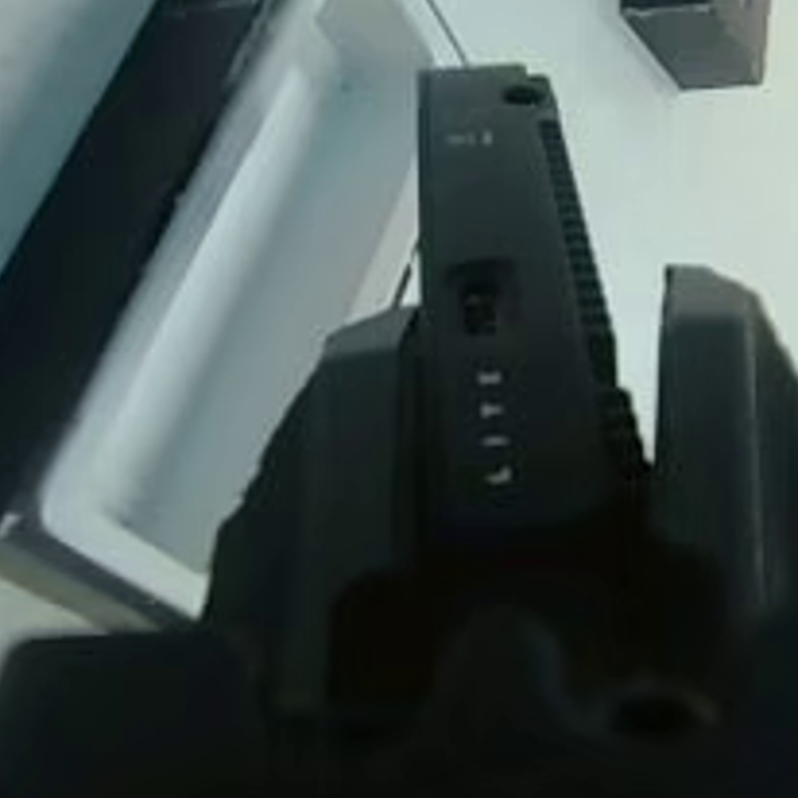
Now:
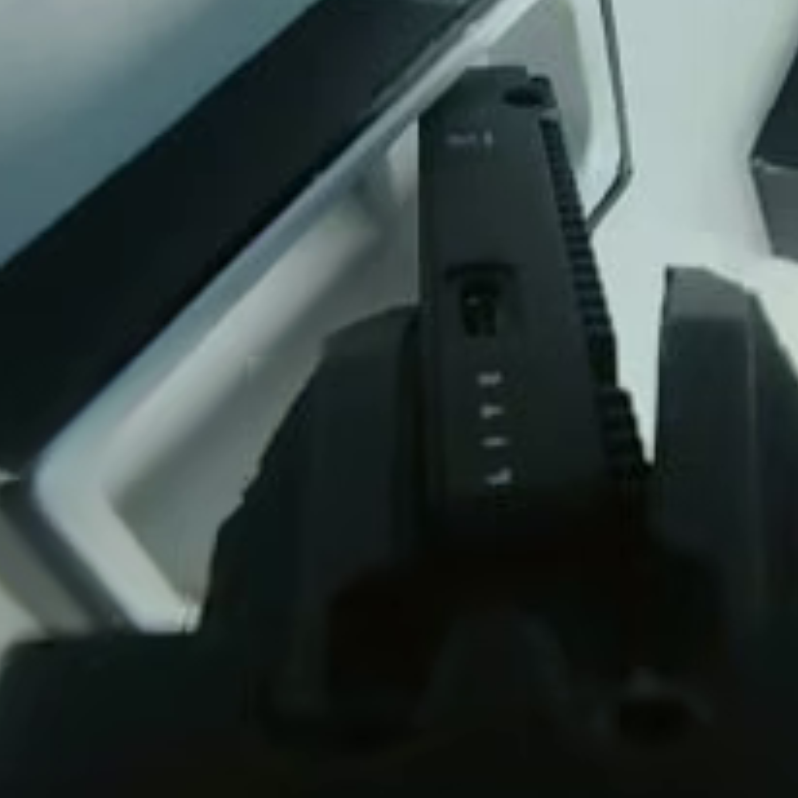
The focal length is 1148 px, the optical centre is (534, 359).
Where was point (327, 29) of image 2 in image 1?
[150, 57]
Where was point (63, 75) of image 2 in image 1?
out of view
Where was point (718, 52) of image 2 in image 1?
out of view
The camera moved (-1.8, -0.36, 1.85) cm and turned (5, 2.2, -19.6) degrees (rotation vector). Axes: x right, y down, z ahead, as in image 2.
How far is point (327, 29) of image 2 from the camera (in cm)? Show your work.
Match in image 1: (150, 57)
Lens distortion: small
Without the rotation = (150, 57) rotated by (-5, -2.2, 19.6) degrees = (217, 41)
Shift in x = 217 - 327 = -110 px
Pixels from centre = 217 - 534 = -317 px
Depth = (focal length * move right - pixels from centre * move ahead) / shift = (1148 * (-1.8) - (-317) * 1.85) / (-110) = (-2066.4 - (-586.45)) / (-110) = -1479.95 / (-110) = 13.5 cm
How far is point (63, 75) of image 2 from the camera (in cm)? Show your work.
Match in image 1: out of view, so can't triangulate
Depth by eye ~ 11.4 cm
